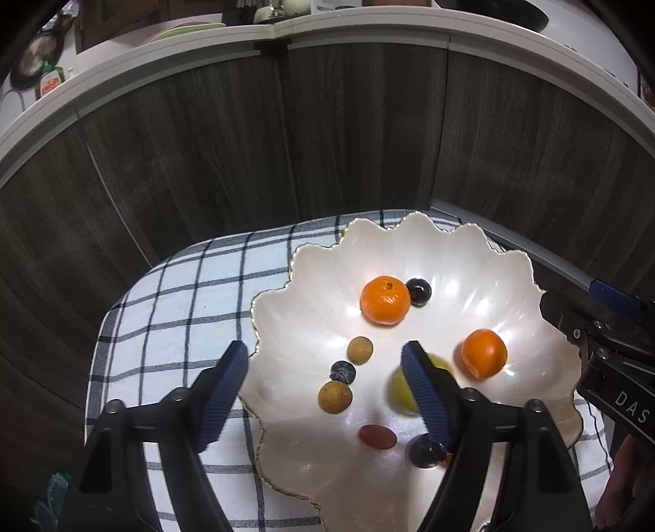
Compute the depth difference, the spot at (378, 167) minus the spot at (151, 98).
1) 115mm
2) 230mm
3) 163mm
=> 2
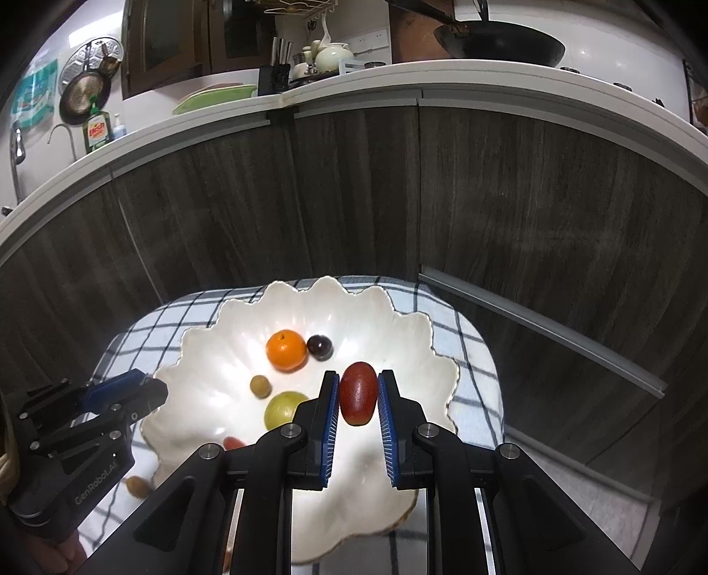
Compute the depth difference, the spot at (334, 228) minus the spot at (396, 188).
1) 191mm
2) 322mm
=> 1
